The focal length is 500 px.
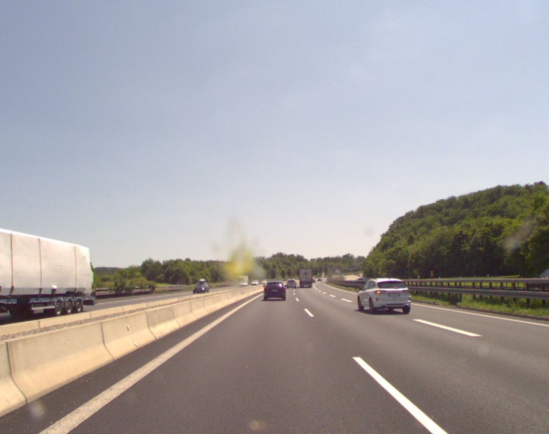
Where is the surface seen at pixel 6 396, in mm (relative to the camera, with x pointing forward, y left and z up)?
(5757, 3243, -2137)

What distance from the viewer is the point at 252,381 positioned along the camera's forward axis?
7.46 m

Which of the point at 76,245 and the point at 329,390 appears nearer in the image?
the point at 329,390

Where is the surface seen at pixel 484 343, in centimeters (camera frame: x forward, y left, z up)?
(1156, -493, -295)

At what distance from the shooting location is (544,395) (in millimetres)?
6253

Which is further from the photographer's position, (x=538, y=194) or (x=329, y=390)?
(x=538, y=194)

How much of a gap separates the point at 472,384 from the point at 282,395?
288 centimetres

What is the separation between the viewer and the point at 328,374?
781cm

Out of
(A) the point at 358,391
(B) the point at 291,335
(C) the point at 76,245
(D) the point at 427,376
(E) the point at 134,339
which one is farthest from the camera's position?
(C) the point at 76,245

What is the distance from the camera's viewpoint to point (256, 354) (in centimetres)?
1008

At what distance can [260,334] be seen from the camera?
14113mm

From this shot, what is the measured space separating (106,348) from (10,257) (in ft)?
45.6

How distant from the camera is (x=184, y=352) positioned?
10611mm

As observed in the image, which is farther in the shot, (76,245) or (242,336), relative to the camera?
(76,245)

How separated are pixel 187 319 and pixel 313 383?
38.3 ft

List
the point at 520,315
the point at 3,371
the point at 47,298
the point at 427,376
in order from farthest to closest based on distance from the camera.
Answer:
the point at 47,298 > the point at 520,315 > the point at 427,376 > the point at 3,371

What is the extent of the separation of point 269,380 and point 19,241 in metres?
18.4

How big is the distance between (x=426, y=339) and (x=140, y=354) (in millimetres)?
7226

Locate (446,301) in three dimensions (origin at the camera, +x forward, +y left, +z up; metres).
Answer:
(31.17, -10.74, -5.34)

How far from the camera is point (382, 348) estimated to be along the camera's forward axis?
35.7ft

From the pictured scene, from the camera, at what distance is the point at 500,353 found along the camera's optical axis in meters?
10.0

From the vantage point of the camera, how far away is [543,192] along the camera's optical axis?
68578 millimetres

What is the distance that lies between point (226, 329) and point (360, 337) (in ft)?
15.5
